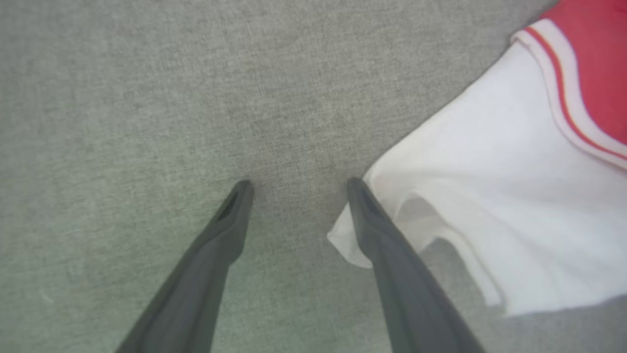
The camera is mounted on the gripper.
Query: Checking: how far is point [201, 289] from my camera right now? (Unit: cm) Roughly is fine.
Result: Roughly 6 centimeters from the viewpoint.
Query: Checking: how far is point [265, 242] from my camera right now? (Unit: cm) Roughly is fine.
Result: Roughly 10 centimeters from the viewpoint.
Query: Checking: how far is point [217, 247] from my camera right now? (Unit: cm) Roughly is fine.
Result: Roughly 7 centimeters from the viewpoint.
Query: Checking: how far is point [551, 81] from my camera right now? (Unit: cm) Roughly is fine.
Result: Roughly 11 centimeters from the viewpoint.
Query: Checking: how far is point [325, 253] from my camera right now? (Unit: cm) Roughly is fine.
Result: Roughly 10 centimeters from the viewpoint.
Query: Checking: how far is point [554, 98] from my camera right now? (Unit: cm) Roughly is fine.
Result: Roughly 11 centimeters from the viewpoint.
